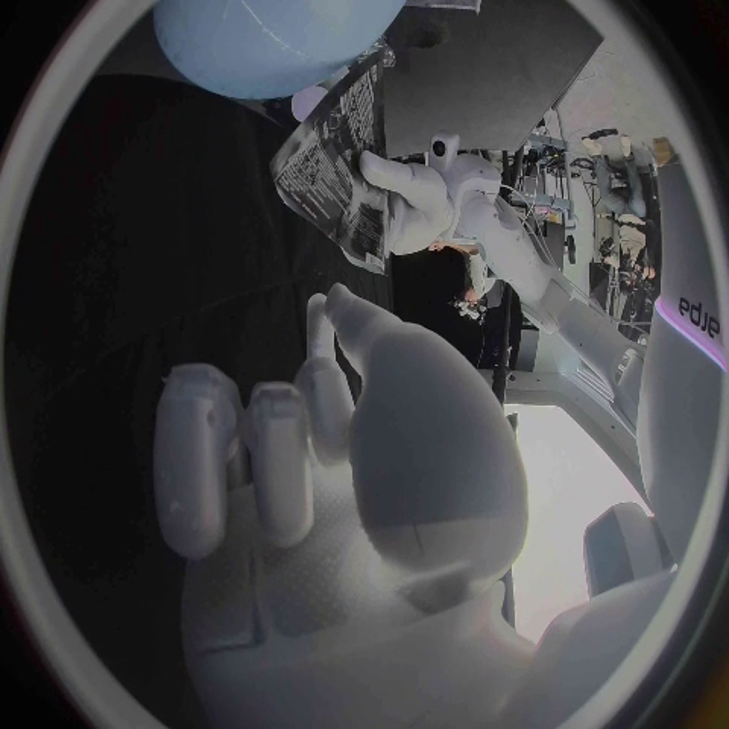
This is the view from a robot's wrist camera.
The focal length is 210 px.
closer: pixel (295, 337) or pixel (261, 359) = pixel (261, 359)
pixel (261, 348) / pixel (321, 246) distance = 25.7 in
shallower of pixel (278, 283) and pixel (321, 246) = pixel (278, 283)
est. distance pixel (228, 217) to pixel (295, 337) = 21.6 in
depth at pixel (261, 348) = 31.1 in
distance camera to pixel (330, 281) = 50.5 in
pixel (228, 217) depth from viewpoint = 22.2 in
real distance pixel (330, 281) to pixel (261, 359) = 26.6 in
